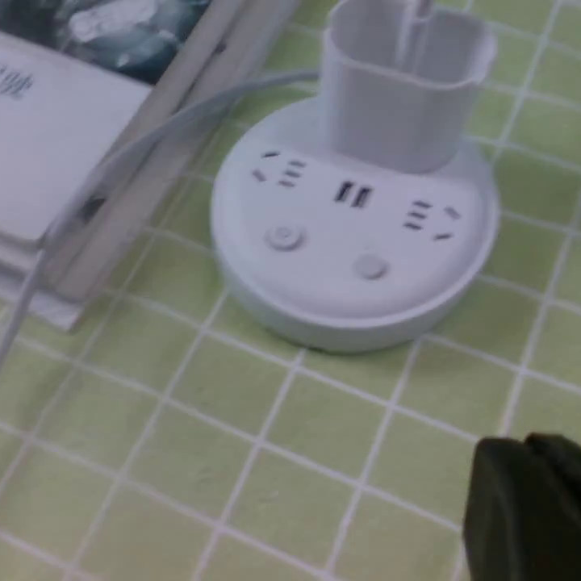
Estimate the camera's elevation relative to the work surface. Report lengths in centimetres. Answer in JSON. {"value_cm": 31.4}
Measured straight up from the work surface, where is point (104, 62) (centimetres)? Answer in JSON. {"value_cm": 3.6}
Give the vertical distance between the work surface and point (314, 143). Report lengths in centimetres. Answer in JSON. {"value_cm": 3.1}
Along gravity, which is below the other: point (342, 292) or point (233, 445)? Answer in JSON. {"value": "point (233, 445)"}
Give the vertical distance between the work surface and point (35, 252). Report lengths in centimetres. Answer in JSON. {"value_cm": 3.0}
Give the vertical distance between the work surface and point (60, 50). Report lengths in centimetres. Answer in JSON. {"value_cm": 3.6}
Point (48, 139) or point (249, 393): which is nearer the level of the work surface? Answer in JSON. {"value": "point (249, 393)"}
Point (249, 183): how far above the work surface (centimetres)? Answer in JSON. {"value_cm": 3.0}
